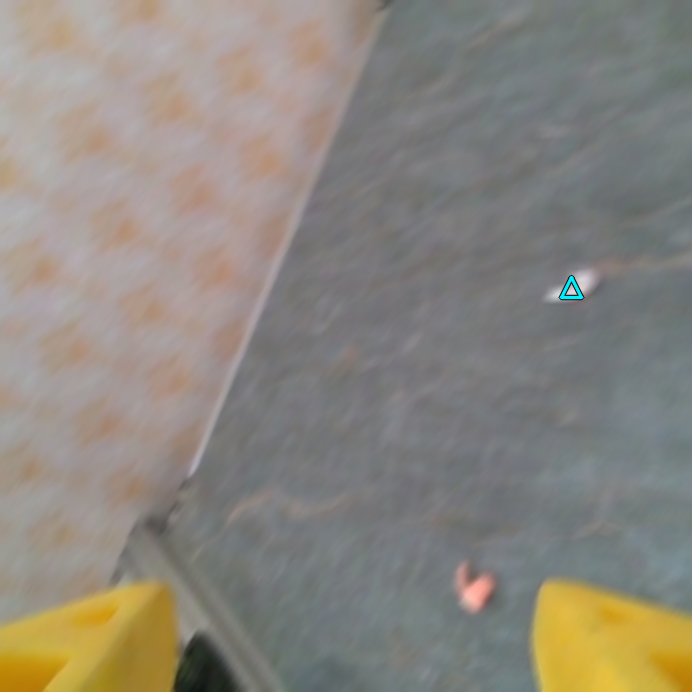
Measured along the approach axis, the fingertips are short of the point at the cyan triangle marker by 13.0 in.
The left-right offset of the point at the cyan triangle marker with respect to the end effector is 5.7 in to the right.
